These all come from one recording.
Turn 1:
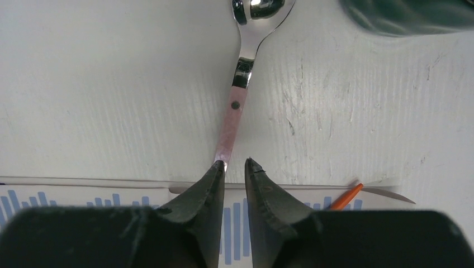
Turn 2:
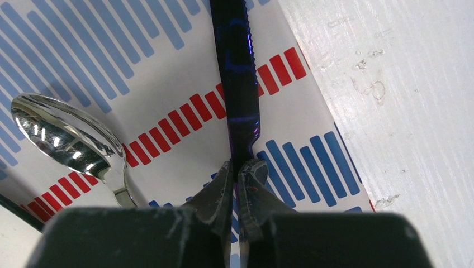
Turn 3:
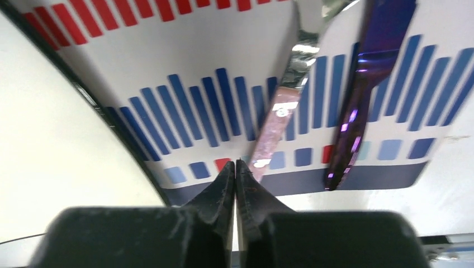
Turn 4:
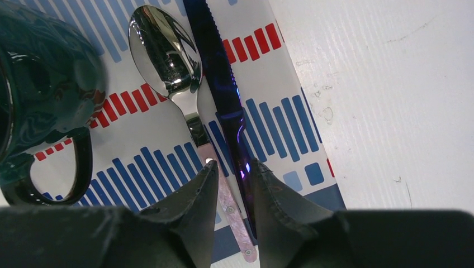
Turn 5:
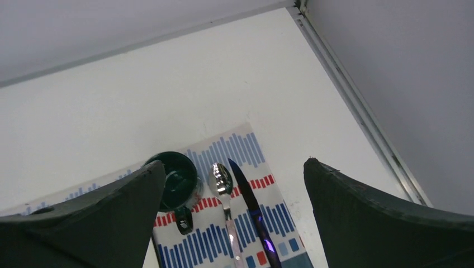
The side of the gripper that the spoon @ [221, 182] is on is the left.
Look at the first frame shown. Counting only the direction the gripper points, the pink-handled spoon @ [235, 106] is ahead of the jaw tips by 1.9in.
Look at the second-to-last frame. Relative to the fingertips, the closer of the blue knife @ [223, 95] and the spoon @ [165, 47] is the blue knife.
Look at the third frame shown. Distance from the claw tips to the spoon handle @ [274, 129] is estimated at 1.3in.
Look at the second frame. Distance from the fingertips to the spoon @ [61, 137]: 3.7in.
